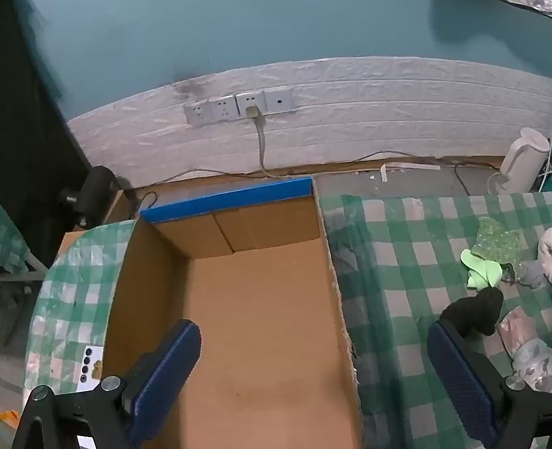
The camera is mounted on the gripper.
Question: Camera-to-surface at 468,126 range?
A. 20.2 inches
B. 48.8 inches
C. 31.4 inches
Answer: C. 31.4 inches

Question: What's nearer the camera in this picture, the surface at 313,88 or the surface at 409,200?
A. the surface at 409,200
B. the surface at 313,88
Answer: A. the surface at 409,200

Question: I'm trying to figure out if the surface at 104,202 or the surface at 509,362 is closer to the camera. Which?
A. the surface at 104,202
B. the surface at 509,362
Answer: B. the surface at 509,362

